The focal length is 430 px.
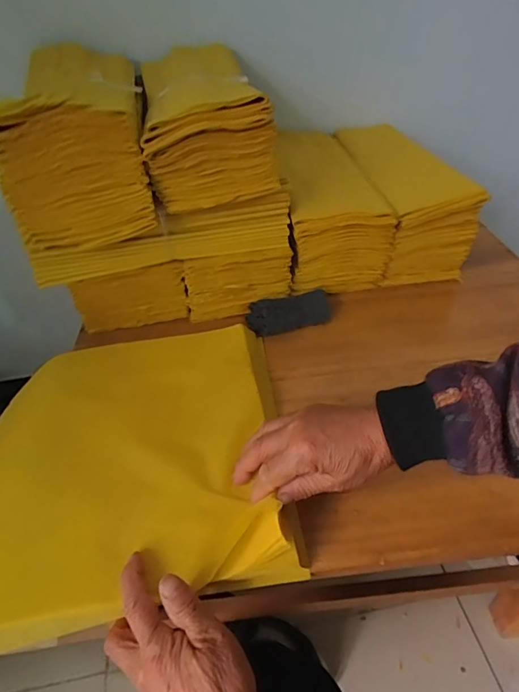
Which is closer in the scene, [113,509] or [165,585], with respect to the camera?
[165,585]

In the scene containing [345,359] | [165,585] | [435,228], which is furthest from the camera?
[435,228]

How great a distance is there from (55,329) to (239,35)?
67.3 centimetres

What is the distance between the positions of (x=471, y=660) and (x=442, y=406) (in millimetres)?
605

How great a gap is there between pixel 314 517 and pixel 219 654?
0.13 metres

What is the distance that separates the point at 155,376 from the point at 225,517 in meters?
0.20

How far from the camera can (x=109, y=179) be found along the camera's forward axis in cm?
43.8

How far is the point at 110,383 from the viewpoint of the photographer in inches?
18.83

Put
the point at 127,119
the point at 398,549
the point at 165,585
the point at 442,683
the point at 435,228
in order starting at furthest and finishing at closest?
the point at 442,683
the point at 435,228
the point at 127,119
the point at 398,549
the point at 165,585

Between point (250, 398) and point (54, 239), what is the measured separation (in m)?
0.27

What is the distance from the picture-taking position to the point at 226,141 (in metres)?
0.44

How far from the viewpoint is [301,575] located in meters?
0.34

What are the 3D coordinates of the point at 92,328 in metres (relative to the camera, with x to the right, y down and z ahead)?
(-0.228, -0.024, 0.582)

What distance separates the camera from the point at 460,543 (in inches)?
13.97

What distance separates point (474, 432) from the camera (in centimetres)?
29.8

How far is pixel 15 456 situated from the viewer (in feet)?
1.39

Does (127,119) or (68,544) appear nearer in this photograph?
(68,544)

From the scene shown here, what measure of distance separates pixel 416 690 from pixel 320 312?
1.973ft

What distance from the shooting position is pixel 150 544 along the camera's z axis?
351mm

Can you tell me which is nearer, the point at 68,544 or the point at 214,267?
the point at 68,544

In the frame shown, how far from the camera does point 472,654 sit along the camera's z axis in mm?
671

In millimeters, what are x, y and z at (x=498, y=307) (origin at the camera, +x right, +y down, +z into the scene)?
(323, -52, 576)

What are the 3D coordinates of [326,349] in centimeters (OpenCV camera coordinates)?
(8.5, 0.4, 53.7)
